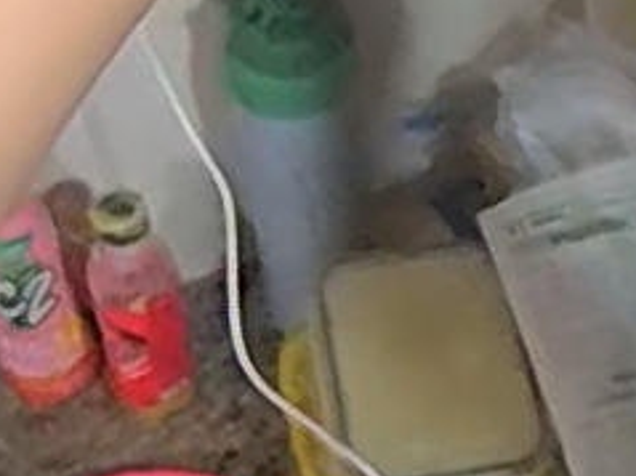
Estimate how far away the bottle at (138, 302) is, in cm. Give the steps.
Edge pixels: (112, 191), (163, 412)
Real size ≈ 14.1 cm
Apparent size = sqrt((163 - 112)^2 + (412 - 191)^2) = 227 px
Focal length ≈ 1490 px
Distance = focal length * real size / apparent size = 1490 * 14.1 / 227 = 92.6 cm
